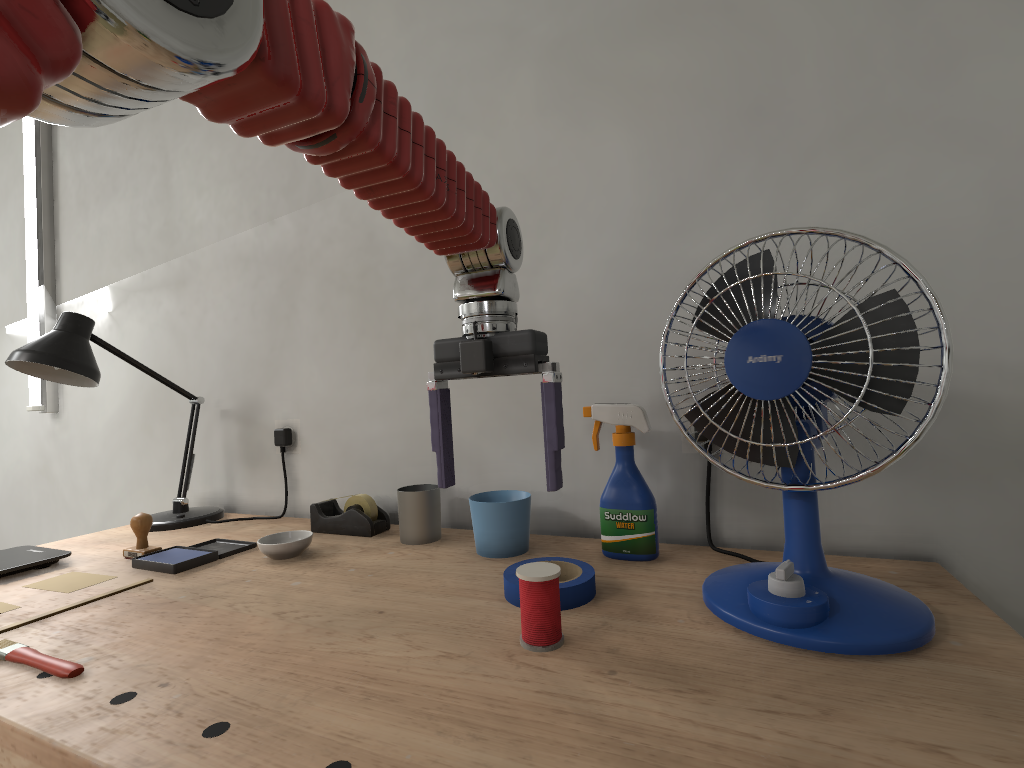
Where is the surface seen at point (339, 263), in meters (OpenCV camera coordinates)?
(-0.371, -0.259, 1.071)

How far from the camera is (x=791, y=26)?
72.1 centimetres

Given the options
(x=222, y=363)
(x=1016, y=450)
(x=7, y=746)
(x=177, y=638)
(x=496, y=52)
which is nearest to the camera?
(x=7, y=746)

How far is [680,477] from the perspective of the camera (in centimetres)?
78.1

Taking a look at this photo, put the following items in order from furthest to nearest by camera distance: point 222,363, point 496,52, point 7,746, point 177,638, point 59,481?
point 59,481, point 222,363, point 496,52, point 177,638, point 7,746

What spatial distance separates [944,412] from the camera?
0.647m

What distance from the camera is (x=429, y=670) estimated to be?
448 mm

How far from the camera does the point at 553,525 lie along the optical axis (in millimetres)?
867

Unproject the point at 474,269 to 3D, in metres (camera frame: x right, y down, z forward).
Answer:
(-0.043, -0.131, 0.569)

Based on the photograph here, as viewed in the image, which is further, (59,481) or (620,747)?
(59,481)

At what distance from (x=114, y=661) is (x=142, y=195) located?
1.325 m

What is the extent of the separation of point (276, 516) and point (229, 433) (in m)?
0.264

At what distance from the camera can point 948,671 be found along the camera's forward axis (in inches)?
15.96

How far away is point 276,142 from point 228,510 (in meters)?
1.134

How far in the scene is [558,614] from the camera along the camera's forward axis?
0.482 metres

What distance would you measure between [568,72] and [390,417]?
0.713 m

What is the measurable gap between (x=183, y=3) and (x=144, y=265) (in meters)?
1.462

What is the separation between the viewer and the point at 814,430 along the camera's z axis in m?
0.536

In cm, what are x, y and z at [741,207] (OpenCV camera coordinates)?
(34.4, -26.4, 74.7)

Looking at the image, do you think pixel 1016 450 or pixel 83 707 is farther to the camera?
pixel 1016 450

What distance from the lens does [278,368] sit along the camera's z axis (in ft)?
3.755

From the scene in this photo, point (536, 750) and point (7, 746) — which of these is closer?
point (536, 750)

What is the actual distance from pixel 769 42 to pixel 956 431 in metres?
0.602
